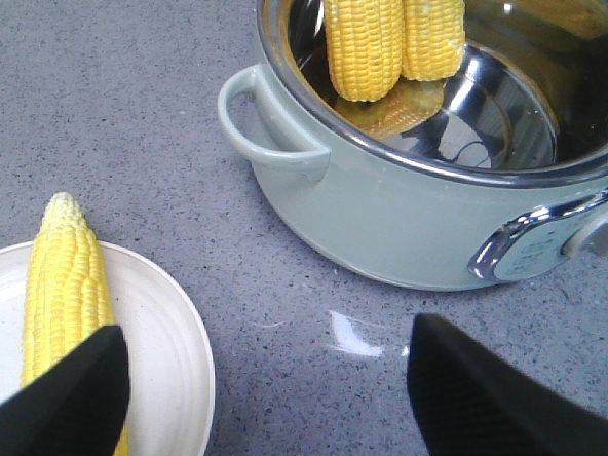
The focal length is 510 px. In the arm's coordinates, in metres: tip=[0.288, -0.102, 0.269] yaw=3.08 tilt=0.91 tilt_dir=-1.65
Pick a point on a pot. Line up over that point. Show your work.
Pot: at (488, 194)
Where the gripper would land: (248, 454)
Error right in the picture ≈ 0.107 m
Error up in the picture ≈ 0.099 m
Picture right, in the arm's axes = (cos(yaw), sin(yaw)) = (cos(3.08), sin(3.08)) = (-0.998, 0.062)
Picture up, in the arm's axes = (-sin(yaw), cos(yaw)) = (-0.062, -0.998)
Move = error right × picture right + error up × picture up = 0.107 × (-0.998, 0.062) + 0.099 × (-0.062, -0.998) = (-0.113, -0.092) m
Goal = tip + move = (0.288, -0.102) + (-0.113, -0.092) = (0.175, -0.194) m
Length of the move = √((-0.113)² + (-0.092)²) = 0.146 m
Lined up before moving (within 0.02 m)? 0.146 ≥ 0.02, so no
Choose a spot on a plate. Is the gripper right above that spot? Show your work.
Plate: at (173, 374)
Where the gripper would land: (248, 454)
Error right in the picture ≈ -0.046 m
Error up in the picture ≈ 0.042 m
Picture right, in the arm's axes = (cos(yaw), sin(yaw)) = (cos(3.08), sin(3.08)) = (-0.998, 0.062)
Picture up, in the arm's axes = (-sin(yaw), cos(yaw)) = (-0.062, -0.998)
Move = error right × picture right + error up × picture up = -0.046 × (-0.998, 0.062) + 0.042 × (-0.062, -0.998) = (0.043, -0.045) m
Goal = tip + move = (0.288, -0.102) + (0.043, -0.045) = (0.331, -0.147) m
Length of the move = √(0.043² + (-0.045)²) = 0.062 m
Lined up (within 0.02 m)? 0.062 ≥ 0.02, so no
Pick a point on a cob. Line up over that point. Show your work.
Cob: at (363, 28)
Where the gripper would land: (248, 454)
Error right in the picture ≈ 0.064 m
Error up in the picture ≈ 0.234 m
Picture right, in the arm's axes = (cos(yaw), sin(yaw)) = (cos(3.08), sin(3.08)) = (-0.998, 0.062)
Picture up, in the arm's axes = (-sin(yaw), cos(yaw)) = (-0.062, -0.998)
Move = error right × picture right + error up × picture up = 0.064 × (-0.998, 0.062) + 0.234 × (-0.062, -0.998) = (-0.078, -0.230) m
Goal = tip + move = (0.288, -0.102) + (-0.078, -0.230) = (0.210, -0.332) m
Length of the move = √((-0.078)² + (-0.230)²) = 0.243 m
Lined up before moving (within 0.02 m)? 0.243 ≥ 0.02, so no
